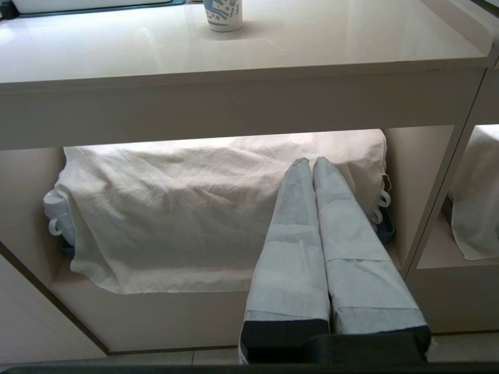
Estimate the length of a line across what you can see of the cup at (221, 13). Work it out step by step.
Physical span ≈ 5.3 cm
Endpoints: (206, 13), (241, 13)
Apparent span = 241 − 206 = 35 px
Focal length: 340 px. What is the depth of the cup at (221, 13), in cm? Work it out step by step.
Distance from the camera = focal length × physical span / apparent span = 340 × 5.3 / 35 = 51.5 cm
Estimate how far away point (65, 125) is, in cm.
47.0
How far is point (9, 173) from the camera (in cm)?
67.0
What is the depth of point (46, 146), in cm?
49.6
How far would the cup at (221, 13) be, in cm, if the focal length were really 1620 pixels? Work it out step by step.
Distance from the camera = focal length × physical span / apparent span = 1620 × 5.3 / 35 = 245.3 cm
